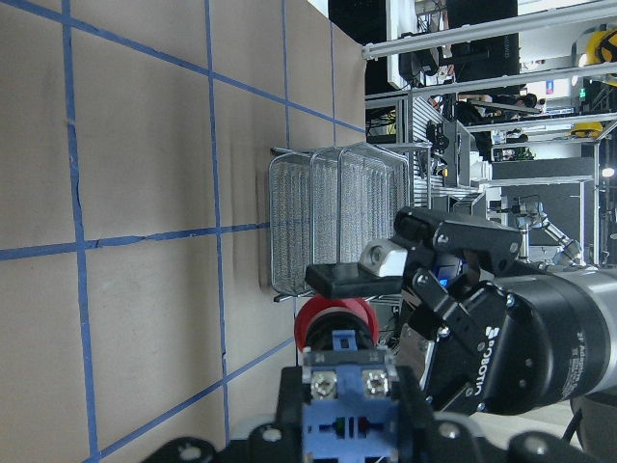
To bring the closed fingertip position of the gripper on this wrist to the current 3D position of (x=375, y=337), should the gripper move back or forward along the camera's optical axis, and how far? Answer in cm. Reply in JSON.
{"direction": "forward", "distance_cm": 3.0}

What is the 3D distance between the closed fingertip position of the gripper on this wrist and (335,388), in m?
0.039

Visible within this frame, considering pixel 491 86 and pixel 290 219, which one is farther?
pixel 491 86

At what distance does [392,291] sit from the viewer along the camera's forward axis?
184 mm

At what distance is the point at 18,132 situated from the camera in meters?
0.423

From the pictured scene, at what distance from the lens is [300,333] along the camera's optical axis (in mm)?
180

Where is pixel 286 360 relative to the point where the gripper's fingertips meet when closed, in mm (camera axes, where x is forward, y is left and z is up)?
(738, 61, -198)

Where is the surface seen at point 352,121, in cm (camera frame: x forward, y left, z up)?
(121.6, -11.2, 30.5)

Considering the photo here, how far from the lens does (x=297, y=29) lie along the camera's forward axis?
36.36 inches

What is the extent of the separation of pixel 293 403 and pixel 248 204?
666 millimetres

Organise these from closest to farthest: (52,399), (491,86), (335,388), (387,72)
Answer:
(335,388)
(52,399)
(491,86)
(387,72)

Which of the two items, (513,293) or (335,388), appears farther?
(513,293)

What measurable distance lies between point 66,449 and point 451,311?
46.3 centimetres

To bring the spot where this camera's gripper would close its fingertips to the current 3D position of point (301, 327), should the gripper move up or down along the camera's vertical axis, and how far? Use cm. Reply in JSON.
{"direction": "up", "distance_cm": 1.9}

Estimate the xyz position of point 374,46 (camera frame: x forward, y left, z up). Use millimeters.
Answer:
(1264, -179, 527)

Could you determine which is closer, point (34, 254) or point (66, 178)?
point (34, 254)

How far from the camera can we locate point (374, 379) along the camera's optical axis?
127 millimetres

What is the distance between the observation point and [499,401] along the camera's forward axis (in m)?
0.226

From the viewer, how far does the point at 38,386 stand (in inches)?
17.40

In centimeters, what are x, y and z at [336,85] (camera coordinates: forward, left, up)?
(111.6, -6.4, 36.9)

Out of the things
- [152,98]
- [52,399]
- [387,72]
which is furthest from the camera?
[387,72]

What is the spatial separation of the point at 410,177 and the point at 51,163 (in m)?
0.747

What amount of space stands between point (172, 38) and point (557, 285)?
1.854ft

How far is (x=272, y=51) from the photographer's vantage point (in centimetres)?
83.7

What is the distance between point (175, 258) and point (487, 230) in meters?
0.495

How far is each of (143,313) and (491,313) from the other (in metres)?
0.464

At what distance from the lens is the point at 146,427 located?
22.39 inches
